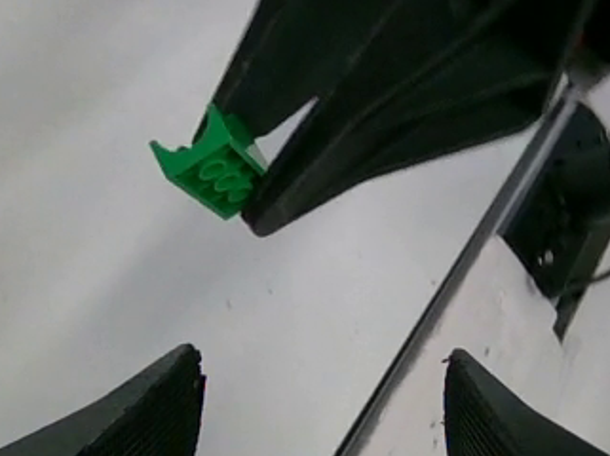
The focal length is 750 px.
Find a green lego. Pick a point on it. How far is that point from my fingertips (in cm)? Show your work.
Where the fingertips would meet: at (319, 359), depth ~ 14.9 cm
Green lego: at (219, 170), depth ~ 15.9 cm
Ahead = object depth - fingertip depth = 15.9 - 14.9 = 1.0 cm
Right of the fingertips ~ -2.2 cm
Down from the fingertips ~ -3.9 cm
Straight-line distance = sqrt(ahead**2 + right**2 + down**2) = sqrt(1.0**2 + (-2.2)**2 + (-3.9)**2) = 4.6 cm
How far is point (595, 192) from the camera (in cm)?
59.4
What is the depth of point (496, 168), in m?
0.603
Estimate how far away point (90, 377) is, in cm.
36.9
